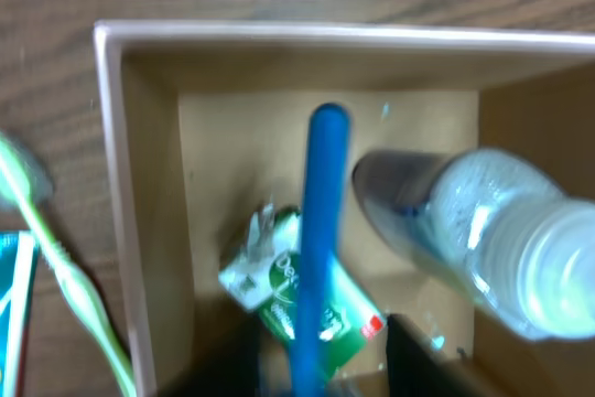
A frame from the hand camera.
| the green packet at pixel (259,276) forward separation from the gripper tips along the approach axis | 3 inches. |
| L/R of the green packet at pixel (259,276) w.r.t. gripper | Left. |
